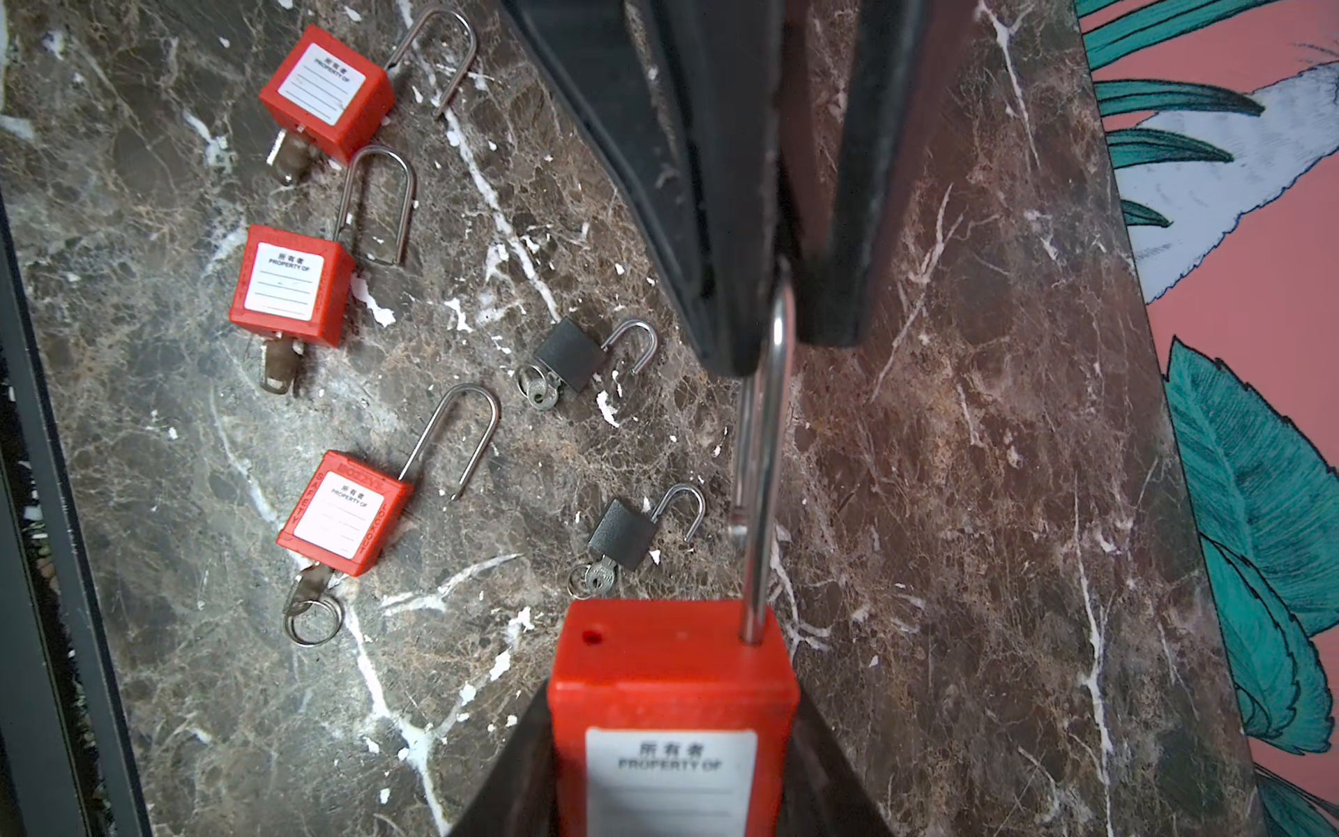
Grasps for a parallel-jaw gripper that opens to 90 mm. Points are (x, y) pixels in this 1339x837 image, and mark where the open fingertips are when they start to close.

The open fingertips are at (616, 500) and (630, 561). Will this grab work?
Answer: No

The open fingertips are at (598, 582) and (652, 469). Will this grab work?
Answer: Yes

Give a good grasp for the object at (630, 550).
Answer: [[573, 537], [716, 513]]

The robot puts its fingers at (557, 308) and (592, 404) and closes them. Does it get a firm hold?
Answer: Yes

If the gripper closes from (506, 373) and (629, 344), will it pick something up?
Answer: No

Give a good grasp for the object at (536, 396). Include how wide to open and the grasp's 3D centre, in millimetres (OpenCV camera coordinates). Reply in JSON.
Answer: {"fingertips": [[555, 431], [612, 301]], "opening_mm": 79, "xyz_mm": [-46, -35, 272]}

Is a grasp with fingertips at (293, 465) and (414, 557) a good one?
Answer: Yes

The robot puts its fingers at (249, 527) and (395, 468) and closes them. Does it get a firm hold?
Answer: No

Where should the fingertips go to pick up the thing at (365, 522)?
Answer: [[294, 482], [414, 536]]

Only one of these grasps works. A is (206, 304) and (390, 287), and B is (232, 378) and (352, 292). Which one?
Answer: A

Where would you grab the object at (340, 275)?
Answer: [[225, 307], [364, 331]]

